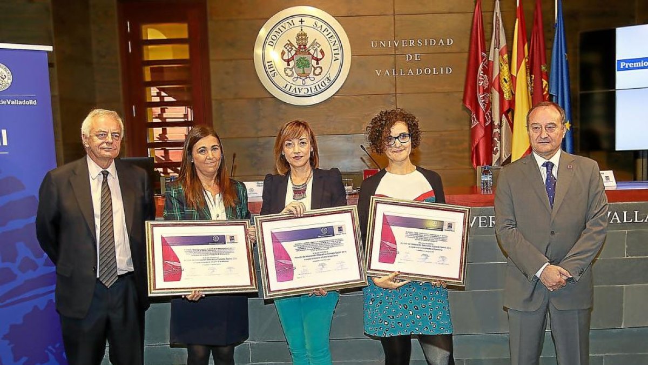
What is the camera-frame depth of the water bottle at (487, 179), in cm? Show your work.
Edges: (486, 165), (486, 193)
True size parallel to the image plane: about 17.5 cm
Apparent size = 193 - 165 = 28 px
Focal length: about 470 px
Depth = focal length * true size / apparent size = 470 * 17.5 / 28 = 293.8 cm
